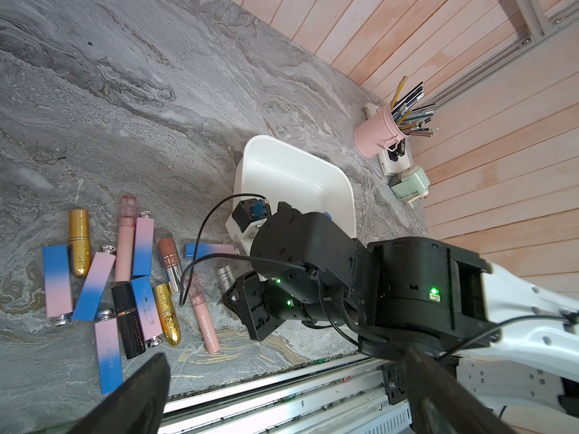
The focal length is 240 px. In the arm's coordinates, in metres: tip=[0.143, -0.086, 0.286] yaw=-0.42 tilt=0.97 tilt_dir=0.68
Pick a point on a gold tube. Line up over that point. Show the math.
Gold tube: at (80, 241)
Spot straight below the gripper: (170, 332)
Gap right in the picture ≈ -0.108 m
Gap up in the picture ≈ 0.092 m
Picture right, in the arm's axes = (cos(yaw), sin(yaw)) = (cos(-0.42), sin(-0.42)) = (0.913, -0.408)
Picture up, in the arm's axes = (-sin(yaw), cos(yaw)) = (0.408, 0.913)
Move = gap right * picture right + gap up * picture up = -0.108 * (0.913, -0.408) + 0.092 * (0.408, 0.913) = (-0.061, 0.128) m
Target = tip + move = (0.143, -0.086) + (-0.061, 0.128) = (0.082, 0.042) m
Distance to move = sqrt((-0.061)^2 + 0.128^2) = 0.142 m
Lined up to begin with (within 0.02 m)? 0.142 >= 0.02, so no
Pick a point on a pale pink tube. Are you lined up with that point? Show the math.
Pale pink tube: at (198, 297)
Spot straight below the gripper: (170, 332)
Gap right in the picture ≈ 0.029 m
Gap up in the picture ≈ 0.040 m
Picture right, in the arm's axes = (cos(yaw), sin(yaw)) = (cos(-0.42), sin(-0.42)) = (0.913, -0.408)
Picture up, in the arm's axes = (-sin(yaw), cos(yaw)) = (0.408, 0.913)
Move = gap right * picture right + gap up * picture up = 0.029 * (0.913, -0.408) + 0.040 * (0.408, 0.913) = (0.043, 0.025) m
Target = tip + move = (0.143, -0.086) + (0.043, 0.025) = (0.186, -0.061) m
Distance to move = sqrt(0.043^2 + 0.025^2) = 0.050 m
Lined up (within 0.02 m)? 0.050 >= 0.02, so no
